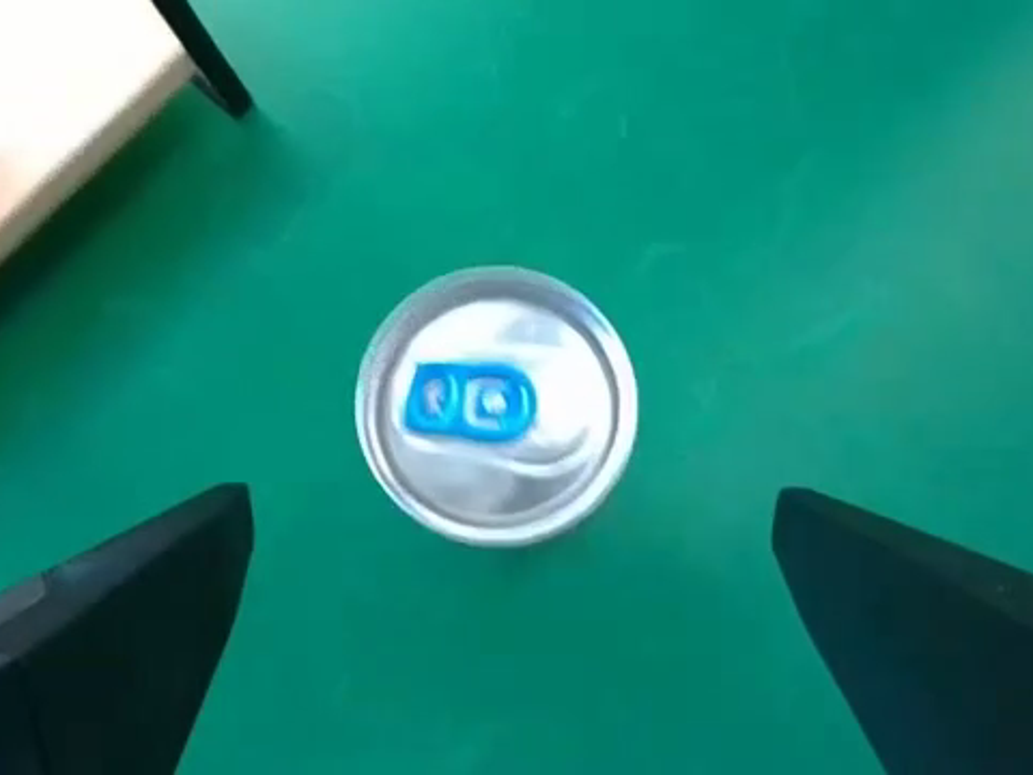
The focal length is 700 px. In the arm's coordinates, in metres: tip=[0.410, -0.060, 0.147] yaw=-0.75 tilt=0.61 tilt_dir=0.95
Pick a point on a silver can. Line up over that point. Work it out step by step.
Silver can: pixel (496, 395)
Spot straight below the gripper: (516, 526)
Gap right in the picture ≈ -0.003 m
Gap up in the picture ≈ 0.024 m
Picture right, in the arm's axes = (cos(yaw), sin(yaw)) = (cos(-0.75), sin(-0.75)) = (0.732, -0.682)
Picture up, in the arm's axes = (-sin(yaw), cos(yaw)) = (0.682, 0.732)
Move = gap right × picture right + gap up × picture up = -0.003 × (0.732, -0.682) + 0.024 × (0.682, 0.732) = (0.014, 0.020) m
New position = tip + move = (0.410, -0.060) + (0.014, 0.020) = (0.424, -0.040) m
Length of the move = √(0.014² + 0.020²) = 0.024 m
Lined up to begin with (within 0.02 m)? 0.024 ≥ 0.02, so no
